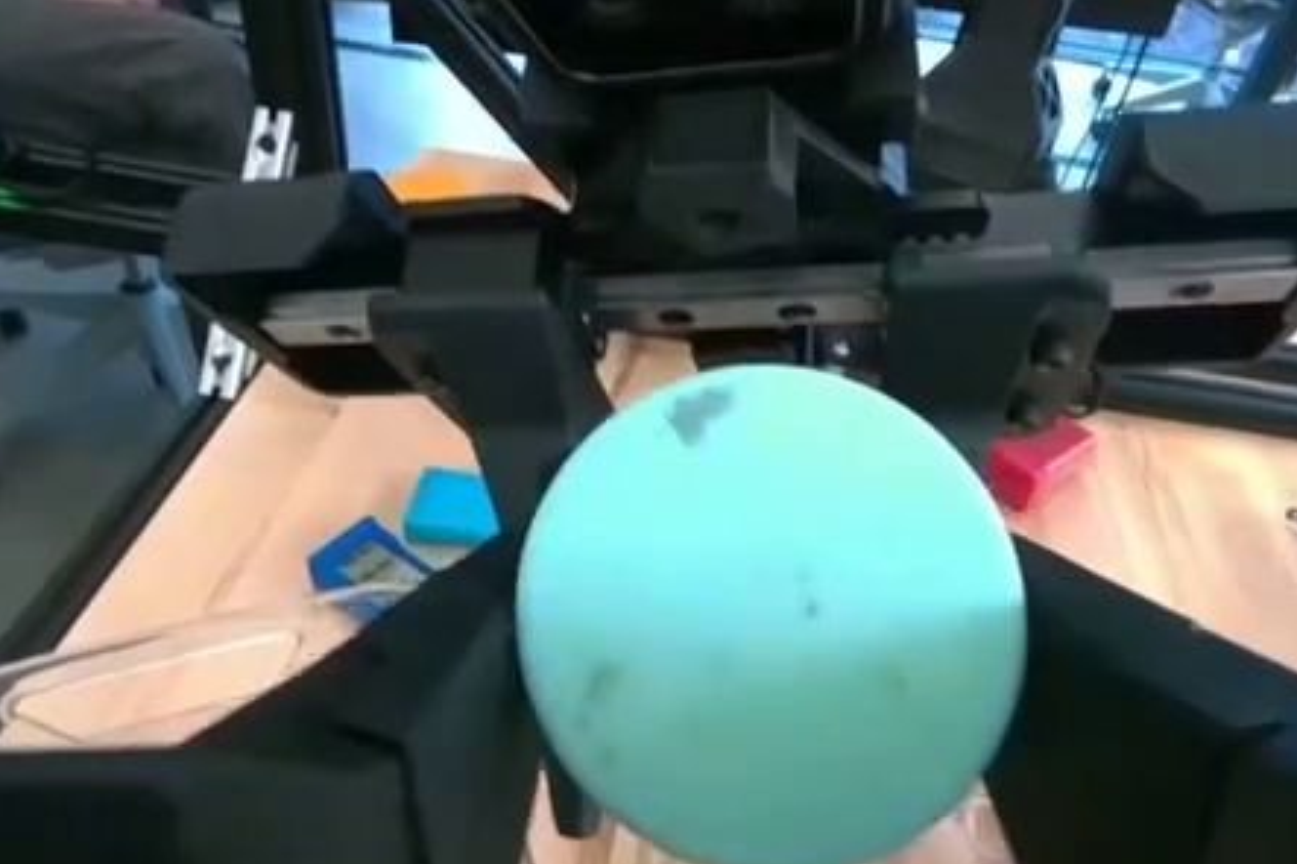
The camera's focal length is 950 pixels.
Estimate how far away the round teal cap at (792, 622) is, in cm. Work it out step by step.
Real size: about 4.3 cm
Edge pixels: (516, 622), (1026, 622)
Size in pixels = 1026 - 516 = 510 px
Depth = focal length * real size / size in pixels = 950 * 4.3 / 510 = 8.0 cm
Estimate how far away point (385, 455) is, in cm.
46.4
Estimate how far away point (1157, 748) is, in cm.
6.4
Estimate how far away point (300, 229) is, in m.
0.15
